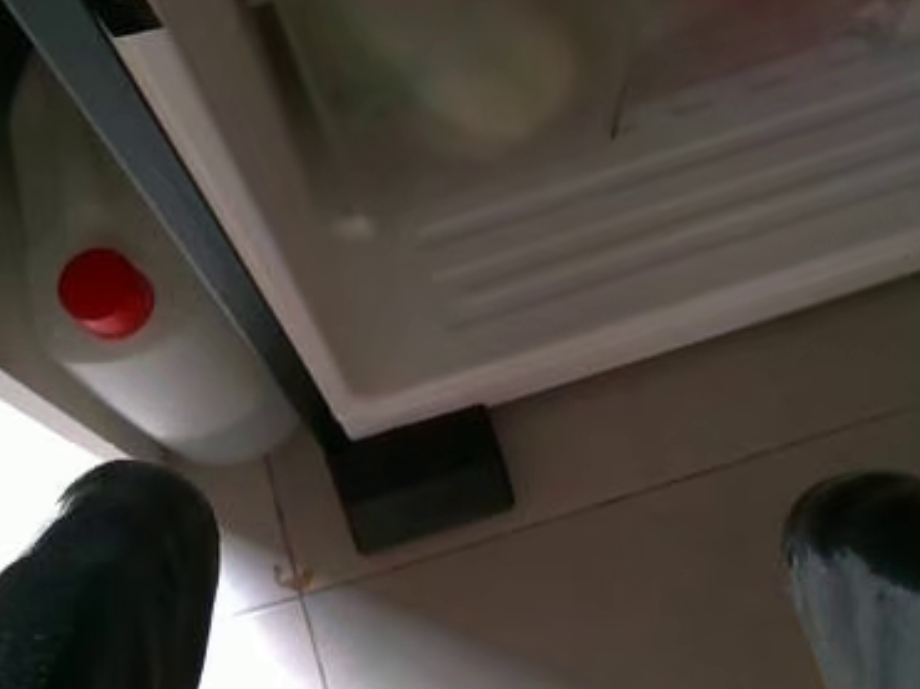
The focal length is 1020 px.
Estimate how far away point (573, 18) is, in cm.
51.3
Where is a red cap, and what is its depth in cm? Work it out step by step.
Pixel: (125, 309)
Edge pixels: (71, 259), (140, 327)
Size in the image = √((140 − 71)² + (327 − 259)²) = 97 px
Physical size ≈ 4.3 cm
Distance = focal length × physical size / size in the image = 1020 × 4.3 / 97 = 45.2 cm
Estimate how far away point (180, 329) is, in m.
0.513
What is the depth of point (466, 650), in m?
0.676
